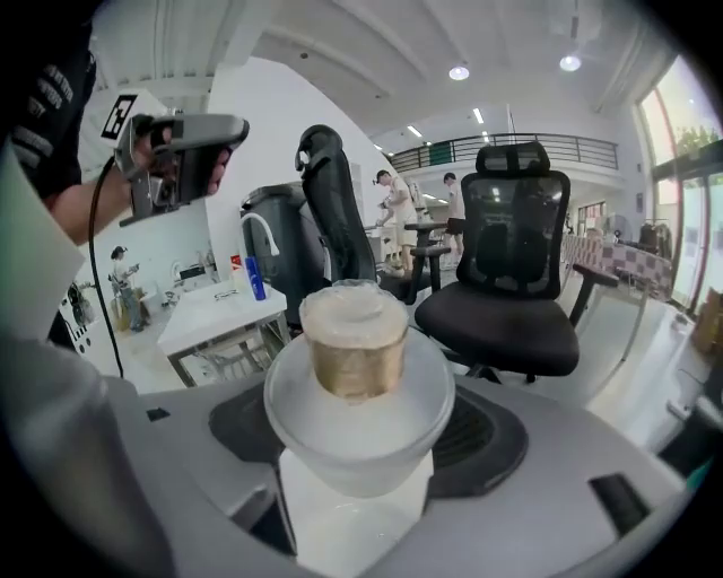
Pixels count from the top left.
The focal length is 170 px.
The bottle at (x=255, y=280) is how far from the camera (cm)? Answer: 63.6
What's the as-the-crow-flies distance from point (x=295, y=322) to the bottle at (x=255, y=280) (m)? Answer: 0.551
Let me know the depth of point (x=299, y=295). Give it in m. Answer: 1.096
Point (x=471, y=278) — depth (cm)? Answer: 78.6
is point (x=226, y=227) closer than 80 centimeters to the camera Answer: nope
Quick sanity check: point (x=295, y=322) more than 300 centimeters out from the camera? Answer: nope
